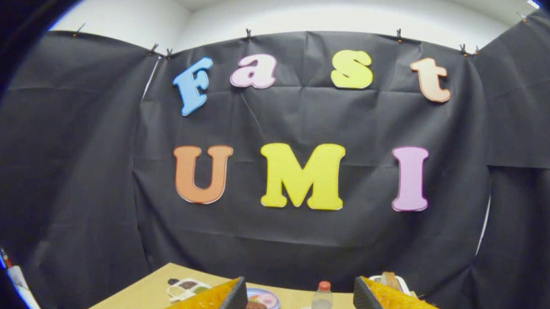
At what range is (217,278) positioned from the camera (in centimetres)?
78.6

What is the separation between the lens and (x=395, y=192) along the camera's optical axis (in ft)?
2.555

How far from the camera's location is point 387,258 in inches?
28.80

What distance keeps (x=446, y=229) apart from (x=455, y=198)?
16.7 cm

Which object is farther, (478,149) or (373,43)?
(373,43)

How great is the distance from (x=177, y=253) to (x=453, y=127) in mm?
1548

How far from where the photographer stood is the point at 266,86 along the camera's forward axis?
1.029 meters

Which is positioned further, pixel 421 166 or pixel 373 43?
pixel 373 43

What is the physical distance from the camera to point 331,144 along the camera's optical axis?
35.37 inches

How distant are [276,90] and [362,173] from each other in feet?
1.940

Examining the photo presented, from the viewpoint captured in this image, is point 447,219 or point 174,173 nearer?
point 447,219

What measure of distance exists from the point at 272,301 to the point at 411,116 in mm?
1038

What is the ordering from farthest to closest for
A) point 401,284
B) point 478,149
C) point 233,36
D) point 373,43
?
point 233,36
point 373,43
point 478,149
point 401,284

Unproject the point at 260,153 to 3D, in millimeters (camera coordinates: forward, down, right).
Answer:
(973, -6, -64)

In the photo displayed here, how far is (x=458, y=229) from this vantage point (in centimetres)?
63.6

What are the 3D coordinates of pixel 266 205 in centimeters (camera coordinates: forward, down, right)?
(91.9, 25.0, -4.1)

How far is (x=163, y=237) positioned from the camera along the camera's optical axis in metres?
0.995

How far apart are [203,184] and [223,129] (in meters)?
0.319

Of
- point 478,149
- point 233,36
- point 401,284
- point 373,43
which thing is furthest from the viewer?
point 233,36

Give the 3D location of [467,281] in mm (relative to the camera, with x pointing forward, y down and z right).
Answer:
(525, 640, 889)

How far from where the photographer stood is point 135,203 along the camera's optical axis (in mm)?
1050

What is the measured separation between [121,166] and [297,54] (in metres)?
1.165

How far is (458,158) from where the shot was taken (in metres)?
0.702
